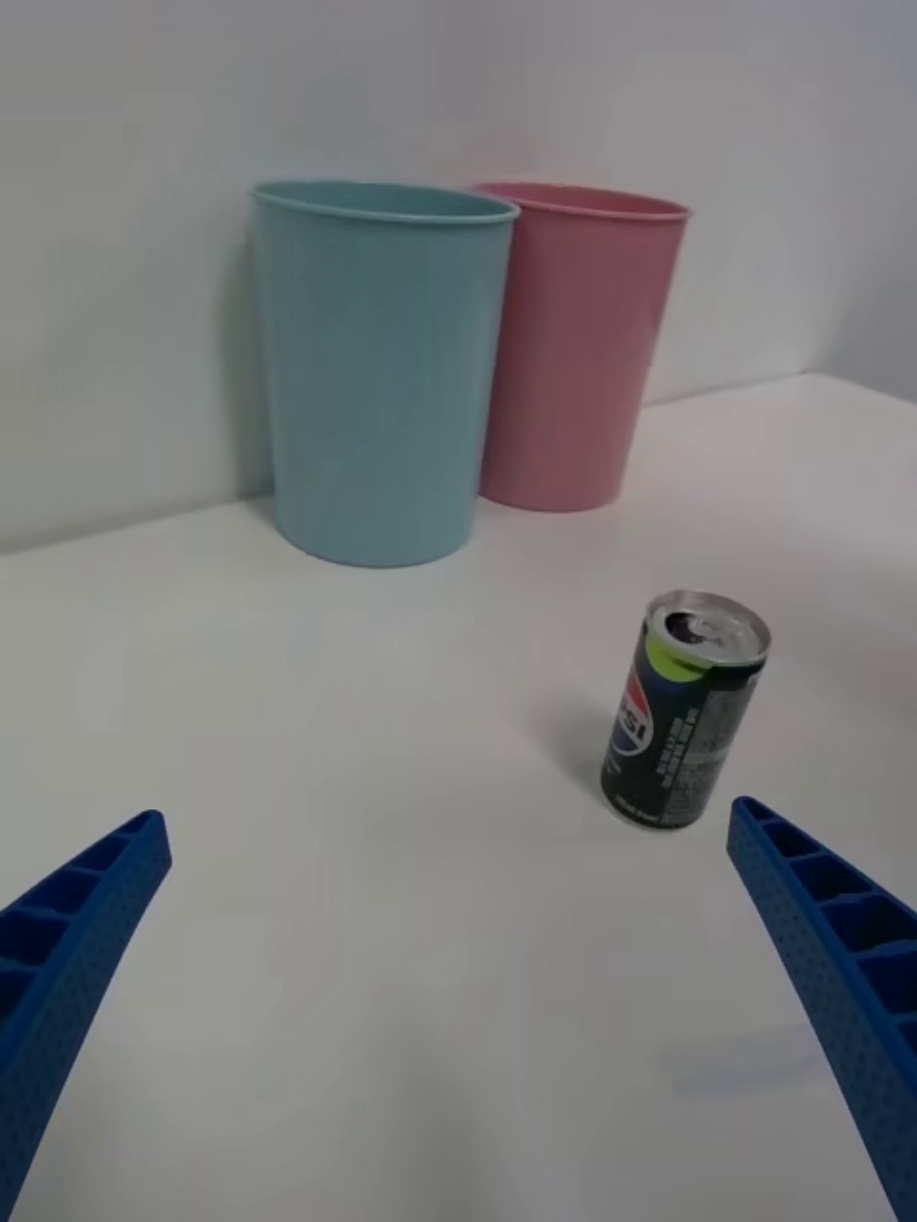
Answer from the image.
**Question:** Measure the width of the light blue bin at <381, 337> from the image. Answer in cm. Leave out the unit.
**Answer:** 14.4

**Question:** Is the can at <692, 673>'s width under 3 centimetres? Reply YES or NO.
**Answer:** NO

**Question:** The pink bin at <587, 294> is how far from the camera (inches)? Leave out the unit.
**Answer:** 20.5

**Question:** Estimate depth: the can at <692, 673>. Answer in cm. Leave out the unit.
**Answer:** 30.0

